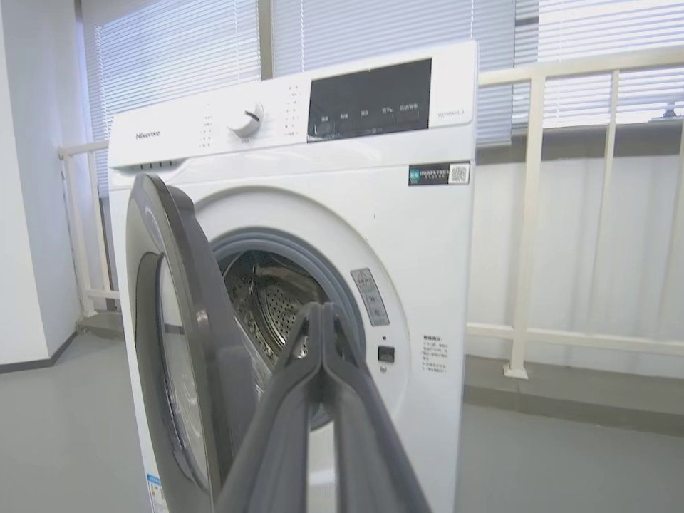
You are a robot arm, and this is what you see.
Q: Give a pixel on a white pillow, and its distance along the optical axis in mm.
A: Not in view.
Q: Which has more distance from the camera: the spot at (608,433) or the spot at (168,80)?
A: The spot at (168,80).
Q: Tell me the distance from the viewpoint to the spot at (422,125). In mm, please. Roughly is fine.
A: ~403 millimeters.
